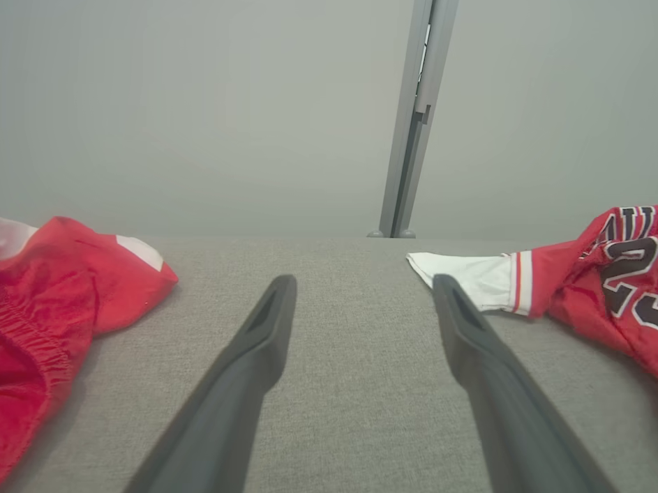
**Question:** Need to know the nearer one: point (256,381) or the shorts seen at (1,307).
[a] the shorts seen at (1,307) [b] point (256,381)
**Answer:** b

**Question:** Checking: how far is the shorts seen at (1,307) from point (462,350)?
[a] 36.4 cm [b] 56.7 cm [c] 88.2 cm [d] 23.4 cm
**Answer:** d

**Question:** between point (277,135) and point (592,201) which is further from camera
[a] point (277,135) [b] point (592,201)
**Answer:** b

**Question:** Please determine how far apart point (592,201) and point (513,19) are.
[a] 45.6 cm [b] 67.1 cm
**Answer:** a

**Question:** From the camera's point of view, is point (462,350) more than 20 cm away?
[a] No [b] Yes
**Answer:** a

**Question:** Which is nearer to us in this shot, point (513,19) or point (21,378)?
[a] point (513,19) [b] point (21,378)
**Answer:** b

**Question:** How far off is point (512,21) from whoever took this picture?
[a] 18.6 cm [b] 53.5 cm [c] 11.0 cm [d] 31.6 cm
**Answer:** b

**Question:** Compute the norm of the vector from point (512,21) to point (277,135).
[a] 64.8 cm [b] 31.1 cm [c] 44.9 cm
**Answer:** c

